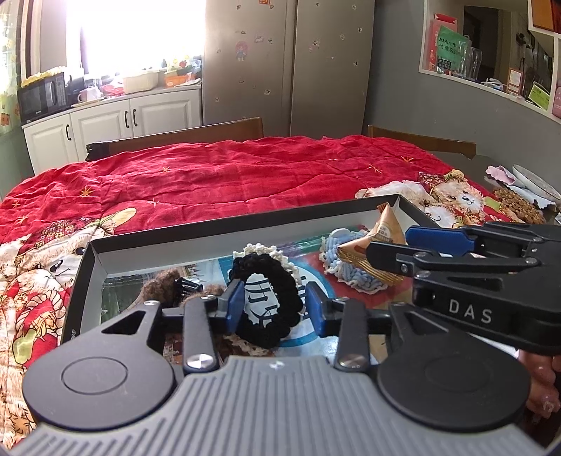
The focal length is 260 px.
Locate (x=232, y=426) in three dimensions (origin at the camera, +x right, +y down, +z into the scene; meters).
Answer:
(-0.008, 0.038, 0.037)

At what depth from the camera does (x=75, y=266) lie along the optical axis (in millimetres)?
203

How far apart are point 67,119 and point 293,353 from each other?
188.7 centimetres

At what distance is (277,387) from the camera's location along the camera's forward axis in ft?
0.16

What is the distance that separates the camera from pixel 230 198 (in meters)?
0.32

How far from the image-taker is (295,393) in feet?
0.15

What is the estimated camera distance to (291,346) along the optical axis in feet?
0.53

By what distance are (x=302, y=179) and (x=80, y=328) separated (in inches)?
12.91

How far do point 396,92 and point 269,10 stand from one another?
0.79m

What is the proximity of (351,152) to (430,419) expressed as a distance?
0.50 meters

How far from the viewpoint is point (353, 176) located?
0.40 metres

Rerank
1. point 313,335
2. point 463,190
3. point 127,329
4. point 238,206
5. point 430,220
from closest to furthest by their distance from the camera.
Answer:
point 127,329 < point 313,335 < point 430,220 < point 238,206 < point 463,190

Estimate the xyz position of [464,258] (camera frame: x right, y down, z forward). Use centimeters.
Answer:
(9.0, 1.7, 10.2)

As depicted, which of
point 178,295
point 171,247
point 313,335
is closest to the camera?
point 178,295

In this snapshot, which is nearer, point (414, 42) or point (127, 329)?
point (127, 329)

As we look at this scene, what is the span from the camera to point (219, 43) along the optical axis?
3.256 feet

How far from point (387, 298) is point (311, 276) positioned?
6.7cm

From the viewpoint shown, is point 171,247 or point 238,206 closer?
point 171,247

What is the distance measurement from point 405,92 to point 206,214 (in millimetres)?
1309

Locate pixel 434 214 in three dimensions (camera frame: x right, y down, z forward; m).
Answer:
(0.218, -0.012, 0.317)

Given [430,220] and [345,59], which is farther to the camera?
[345,59]

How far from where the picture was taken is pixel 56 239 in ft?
0.76

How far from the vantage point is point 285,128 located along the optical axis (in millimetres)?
1329
